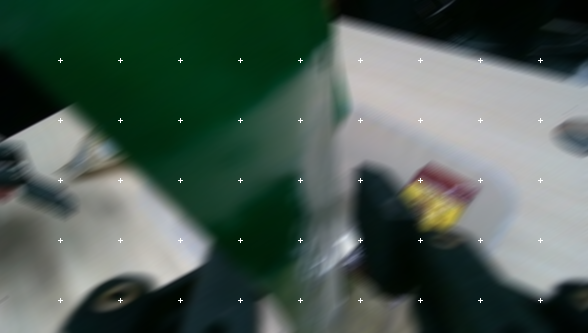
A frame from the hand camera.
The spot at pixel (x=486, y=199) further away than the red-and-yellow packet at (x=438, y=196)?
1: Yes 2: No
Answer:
1: Yes
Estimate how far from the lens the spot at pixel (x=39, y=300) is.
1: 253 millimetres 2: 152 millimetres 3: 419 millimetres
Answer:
1: 253 millimetres
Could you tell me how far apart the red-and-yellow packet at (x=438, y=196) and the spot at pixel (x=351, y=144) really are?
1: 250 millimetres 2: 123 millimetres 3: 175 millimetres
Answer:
2: 123 millimetres
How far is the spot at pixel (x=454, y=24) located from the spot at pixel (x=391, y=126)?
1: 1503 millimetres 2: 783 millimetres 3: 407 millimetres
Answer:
1: 1503 millimetres
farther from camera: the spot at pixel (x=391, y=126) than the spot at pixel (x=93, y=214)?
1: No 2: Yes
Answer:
1: No
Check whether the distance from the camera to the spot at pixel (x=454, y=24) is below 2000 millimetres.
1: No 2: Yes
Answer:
2: Yes
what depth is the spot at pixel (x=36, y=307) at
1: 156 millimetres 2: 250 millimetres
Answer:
2: 250 millimetres
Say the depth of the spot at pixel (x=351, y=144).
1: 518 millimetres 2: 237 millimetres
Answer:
2: 237 millimetres
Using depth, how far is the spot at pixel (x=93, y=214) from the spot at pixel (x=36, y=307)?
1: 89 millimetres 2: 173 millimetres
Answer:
1: 89 millimetres
